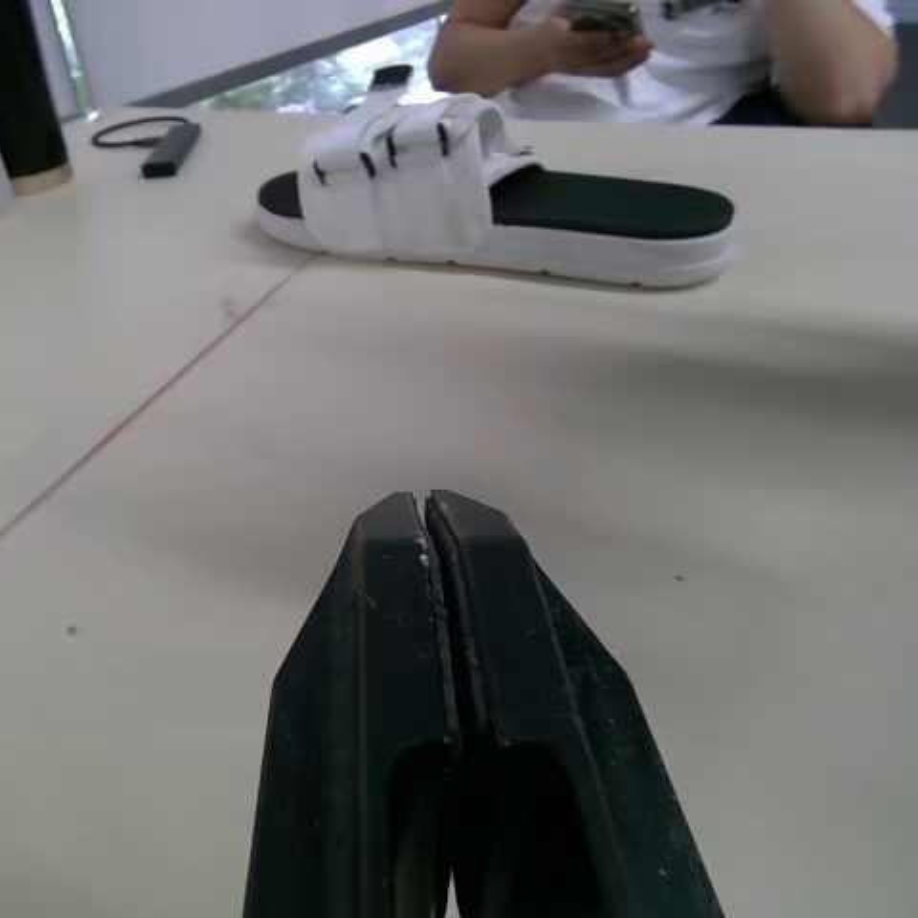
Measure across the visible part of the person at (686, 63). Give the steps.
Physical size: about 51.9 cm
Edges: (429, 63), (897, 63)
Size in pixels = 897 - 429 = 468 px
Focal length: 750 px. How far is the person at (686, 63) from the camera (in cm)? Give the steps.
Depth = focal length * physical size / size in pixels = 750 * 51.9 / 468 = 83.2 cm
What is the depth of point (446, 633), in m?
0.067
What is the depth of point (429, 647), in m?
0.065
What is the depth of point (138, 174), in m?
0.540
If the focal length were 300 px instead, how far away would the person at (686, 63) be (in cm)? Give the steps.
Depth = focal length * physical size / size in pixels = 300 * 51.9 / 468 = 33.3 cm
